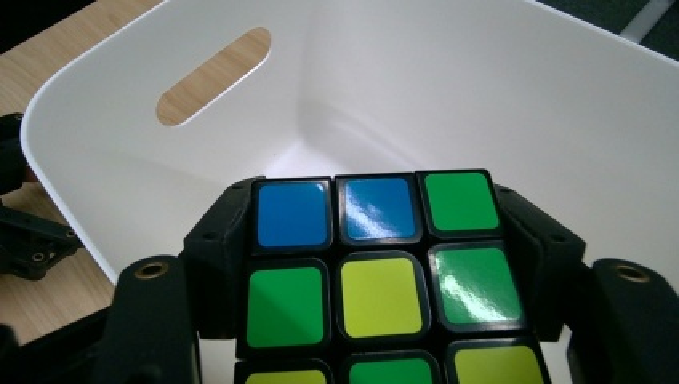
When you look at this photo, can you tell me which of the two, the surface at (61, 229) or the puzzle cube at (377, 271), is positioned farther away from the camera that took it?
=> the surface at (61, 229)
Compute the depth of the surface at (210, 23) in camera coordinates. (Unit: centimetres) A rough figure will do. Say it as you would aloud.
=> eighteen centimetres
What's the z-distance of the surface at (439, 138) from the camera? (Unit: centimetres) A rough figure will do. Say it as you would aloud.
=> twenty-four centimetres
The surface at (61, 229) to the puzzle cube at (377, 271), how far? (Unit: centimetres) A rough figure will do. Say it as you would aloud.
=> twenty-three centimetres
Let me know the depth of the surface at (564, 256). (Unit: centimetres) A rough figure will do. Say it as you would aloud.
=> seven centimetres
